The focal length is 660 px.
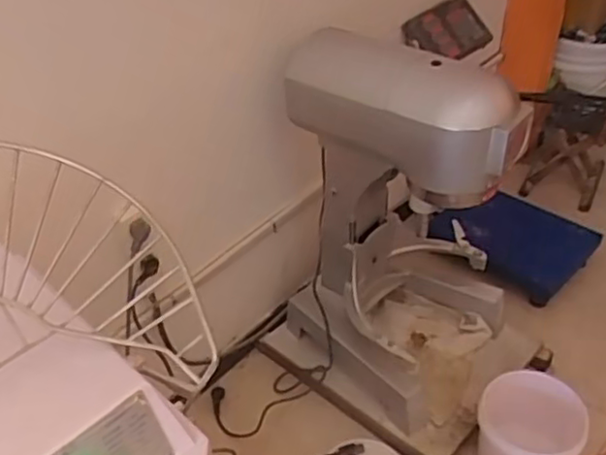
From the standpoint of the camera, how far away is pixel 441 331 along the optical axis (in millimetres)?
1380

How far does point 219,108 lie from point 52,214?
0.540 meters

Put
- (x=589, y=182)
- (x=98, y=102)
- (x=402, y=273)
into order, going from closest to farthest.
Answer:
(x=98, y=102), (x=402, y=273), (x=589, y=182)

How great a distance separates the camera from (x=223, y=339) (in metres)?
1.439

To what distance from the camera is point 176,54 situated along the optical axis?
103.0cm

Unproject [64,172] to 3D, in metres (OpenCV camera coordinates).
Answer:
(-0.224, -0.052, 0.606)

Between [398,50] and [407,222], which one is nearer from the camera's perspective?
[398,50]

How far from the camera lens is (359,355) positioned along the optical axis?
4.251ft

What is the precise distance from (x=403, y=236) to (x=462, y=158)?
370mm

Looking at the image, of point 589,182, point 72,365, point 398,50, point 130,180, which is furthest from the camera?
point 589,182

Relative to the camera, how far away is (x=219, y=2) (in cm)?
92.3

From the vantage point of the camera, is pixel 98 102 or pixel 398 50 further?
pixel 98 102

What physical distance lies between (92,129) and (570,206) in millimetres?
1107

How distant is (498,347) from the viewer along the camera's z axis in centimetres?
135.2

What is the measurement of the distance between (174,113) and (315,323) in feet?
1.753

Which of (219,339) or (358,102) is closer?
(358,102)

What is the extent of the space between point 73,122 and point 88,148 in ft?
0.188

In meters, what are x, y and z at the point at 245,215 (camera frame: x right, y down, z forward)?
(-0.114, -0.023, 1.307)

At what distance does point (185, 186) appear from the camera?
4.092 feet

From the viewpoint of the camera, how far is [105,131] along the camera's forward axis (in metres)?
1.148

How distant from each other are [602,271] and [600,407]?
29.7 centimetres

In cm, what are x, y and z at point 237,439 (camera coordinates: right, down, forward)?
(-13.3, 42.8, 131.0)

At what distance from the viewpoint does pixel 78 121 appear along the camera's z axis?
1.131 m
